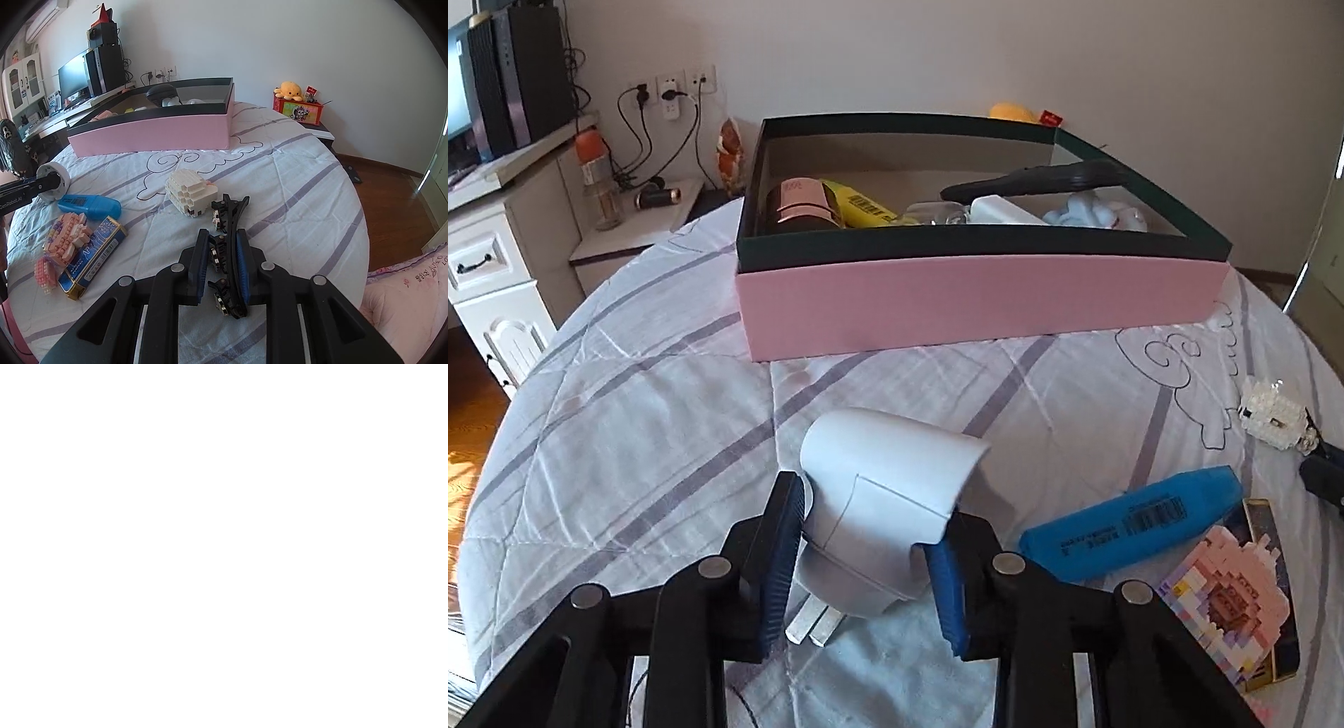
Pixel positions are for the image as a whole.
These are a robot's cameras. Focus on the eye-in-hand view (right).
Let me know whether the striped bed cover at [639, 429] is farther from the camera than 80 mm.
yes

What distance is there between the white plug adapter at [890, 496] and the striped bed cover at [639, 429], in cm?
~11.2 cm

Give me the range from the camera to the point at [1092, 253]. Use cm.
Approximately 18.6 cm.

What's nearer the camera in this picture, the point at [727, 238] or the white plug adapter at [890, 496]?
The white plug adapter at [890, 496] is closer.

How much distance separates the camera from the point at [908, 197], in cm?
Approximately 32.1 cm.

